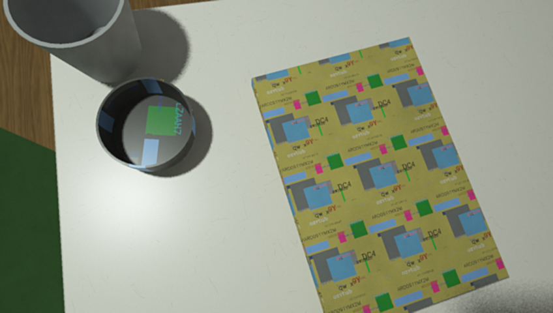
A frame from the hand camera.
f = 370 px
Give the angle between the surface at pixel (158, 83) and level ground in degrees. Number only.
87
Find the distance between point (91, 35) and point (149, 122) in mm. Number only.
107
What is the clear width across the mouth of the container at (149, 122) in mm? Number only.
78
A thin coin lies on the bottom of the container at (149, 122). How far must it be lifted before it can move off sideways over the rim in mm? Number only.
32
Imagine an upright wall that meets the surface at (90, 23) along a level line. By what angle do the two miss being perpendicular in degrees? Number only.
82
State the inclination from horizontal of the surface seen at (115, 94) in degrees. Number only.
87
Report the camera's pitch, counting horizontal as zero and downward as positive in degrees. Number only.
77
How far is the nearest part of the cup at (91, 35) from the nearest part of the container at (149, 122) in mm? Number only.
17
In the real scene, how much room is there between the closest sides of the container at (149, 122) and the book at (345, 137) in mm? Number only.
61
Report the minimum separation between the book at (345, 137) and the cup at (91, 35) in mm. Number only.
108
